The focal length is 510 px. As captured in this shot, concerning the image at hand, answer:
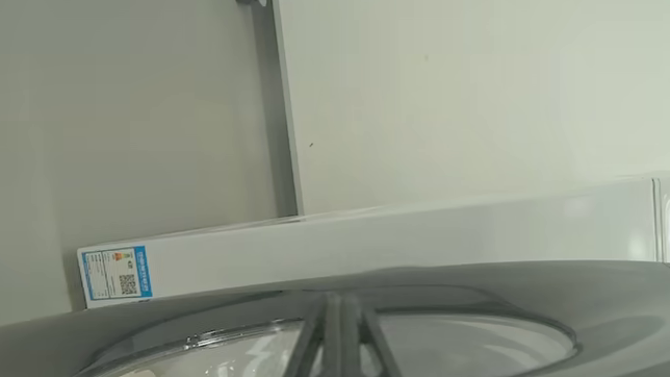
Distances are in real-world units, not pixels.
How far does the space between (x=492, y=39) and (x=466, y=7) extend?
72 millimetres

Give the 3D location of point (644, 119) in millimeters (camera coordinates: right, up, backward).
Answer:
(521, 115, -871)

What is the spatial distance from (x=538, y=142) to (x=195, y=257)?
649mm

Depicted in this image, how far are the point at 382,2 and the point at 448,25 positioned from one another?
131 mm

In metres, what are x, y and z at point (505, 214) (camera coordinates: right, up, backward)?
(0.153, -0.023, -0.458)

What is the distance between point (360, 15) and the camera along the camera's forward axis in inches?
39.23

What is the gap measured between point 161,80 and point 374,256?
0.521 m

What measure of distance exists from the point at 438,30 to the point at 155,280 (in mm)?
673

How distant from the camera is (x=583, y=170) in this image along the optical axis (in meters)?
0.885

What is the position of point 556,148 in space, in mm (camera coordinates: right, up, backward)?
(390, 69, -911)

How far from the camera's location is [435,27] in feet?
3.150

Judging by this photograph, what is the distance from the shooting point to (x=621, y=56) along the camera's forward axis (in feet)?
2.874

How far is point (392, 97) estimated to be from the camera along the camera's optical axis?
98.9 centimetres

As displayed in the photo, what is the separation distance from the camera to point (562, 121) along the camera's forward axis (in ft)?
2.973

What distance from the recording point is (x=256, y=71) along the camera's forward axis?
1127 millimetres

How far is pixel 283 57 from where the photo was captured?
1045mm

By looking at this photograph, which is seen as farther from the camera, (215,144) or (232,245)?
(215,144)

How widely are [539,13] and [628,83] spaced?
7.55 inches

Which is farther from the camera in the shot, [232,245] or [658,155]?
[658,155]

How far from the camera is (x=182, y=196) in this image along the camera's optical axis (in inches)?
33.00
